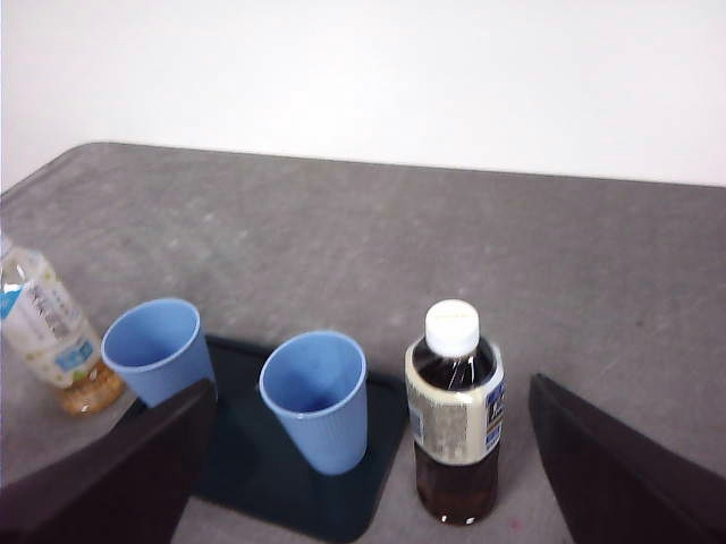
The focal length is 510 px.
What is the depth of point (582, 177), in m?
0.74
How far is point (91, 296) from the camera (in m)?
0.66
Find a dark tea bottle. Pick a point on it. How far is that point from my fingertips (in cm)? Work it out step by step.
Where the fingertips would meet: pixel (376, 393), depth ≈ 12.3 cm
Dark tea bottle: pixel (456, 414), depth ≈ 30.1 cm
Ahead = object depth - fingertip depth = 30.1 - 12.3 = 17.8 cm
Right of the fingertips ≈ 4.9 cm
Down from the fingertips ≈ 5.5 cm
Straight-line distance = √(ahead² + right² + down²) = √(17.8² + 4.9² + 5.5²) = 19.3 cm
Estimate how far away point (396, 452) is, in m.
0.45
